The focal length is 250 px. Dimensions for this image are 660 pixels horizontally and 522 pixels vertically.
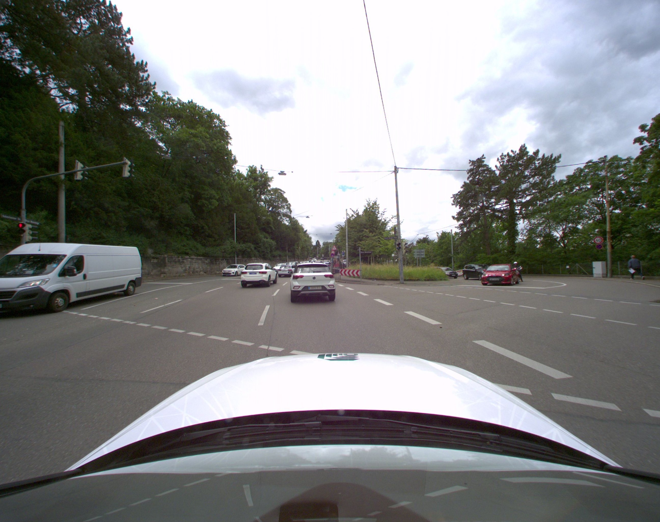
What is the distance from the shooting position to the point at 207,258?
3113 cm

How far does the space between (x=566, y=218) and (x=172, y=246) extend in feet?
130

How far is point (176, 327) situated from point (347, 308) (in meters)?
4.79

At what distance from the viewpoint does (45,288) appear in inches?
324

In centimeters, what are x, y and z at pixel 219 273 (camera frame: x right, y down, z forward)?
(-1553, 185, 3341)

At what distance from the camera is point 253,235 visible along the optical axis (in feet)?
141

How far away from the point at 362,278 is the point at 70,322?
1801 centimetres

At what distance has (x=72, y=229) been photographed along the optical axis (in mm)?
16341

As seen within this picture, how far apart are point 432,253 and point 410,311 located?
211 feet

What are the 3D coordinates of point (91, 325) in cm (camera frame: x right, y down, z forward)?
(-638, 170, 648)

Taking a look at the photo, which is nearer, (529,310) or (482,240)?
(529,310)

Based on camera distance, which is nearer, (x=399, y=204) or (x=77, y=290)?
(x=77, y=290)

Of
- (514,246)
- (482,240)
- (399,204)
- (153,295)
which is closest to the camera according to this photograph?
(153,295)

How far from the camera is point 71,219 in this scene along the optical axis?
56.8 ft

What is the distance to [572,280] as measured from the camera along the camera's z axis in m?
18.5

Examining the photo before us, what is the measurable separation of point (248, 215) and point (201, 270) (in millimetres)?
14966

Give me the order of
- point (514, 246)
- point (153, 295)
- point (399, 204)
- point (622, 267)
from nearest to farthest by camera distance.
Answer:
point (153, 295) < point (399, 204) < point (622, 267) < point (514, 246)

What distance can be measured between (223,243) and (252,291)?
23.8 m

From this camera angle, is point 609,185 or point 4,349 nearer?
point 4,349

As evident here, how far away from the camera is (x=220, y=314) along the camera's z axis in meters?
7.46

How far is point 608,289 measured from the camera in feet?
39.8

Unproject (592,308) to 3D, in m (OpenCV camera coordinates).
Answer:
(7.74, 1.43, 7.41)

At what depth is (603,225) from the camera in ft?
75.7
